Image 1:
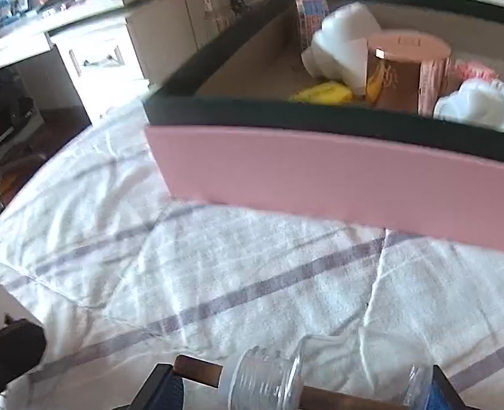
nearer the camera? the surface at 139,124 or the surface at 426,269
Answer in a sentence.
Looking at the surface at 139,124 and the surface at 426,269, what sits nearer the lens is the surface at 426,269.
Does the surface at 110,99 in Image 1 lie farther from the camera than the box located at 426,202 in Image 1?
yes
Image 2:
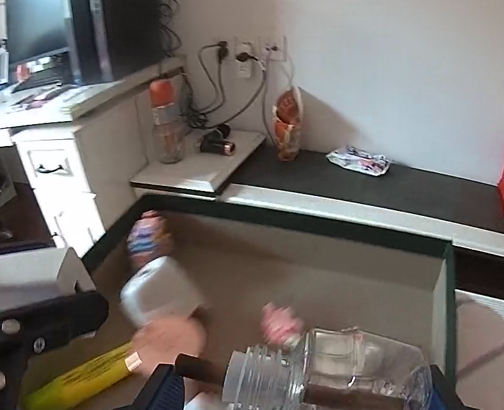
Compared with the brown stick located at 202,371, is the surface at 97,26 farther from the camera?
yes
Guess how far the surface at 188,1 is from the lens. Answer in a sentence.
The distance between the lens and the surface at 188,1 is 118.8 cm.
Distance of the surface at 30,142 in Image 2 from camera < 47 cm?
no
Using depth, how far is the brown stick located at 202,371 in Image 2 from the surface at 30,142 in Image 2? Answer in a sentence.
The estimated distance from the surface at 30,142 in Image 2 to the brown stick located at 202,371 in Image 2 is 112.7 cm.
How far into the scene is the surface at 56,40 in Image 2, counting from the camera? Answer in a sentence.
The camera is separated from the surface at 56,40 in Image 2 by 127.0 cm.
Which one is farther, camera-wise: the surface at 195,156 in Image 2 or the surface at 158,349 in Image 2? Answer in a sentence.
Checking the surface at 195,156 in Image 2 against the surface at 158,349 in Image 2, the farther from the camera turns out to be the surface at 195,156 in Image 2.
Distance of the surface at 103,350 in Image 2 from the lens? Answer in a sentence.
Looking through the camera, the surface at 103,350 in Image 2 is about 26.8 cm away.
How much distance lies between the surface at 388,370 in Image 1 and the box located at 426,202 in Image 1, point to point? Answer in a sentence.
Measured point to point, the surface at 388,370 in Image 1 and the box located at 426,202 in Image 1 are 7.1 cm apart.
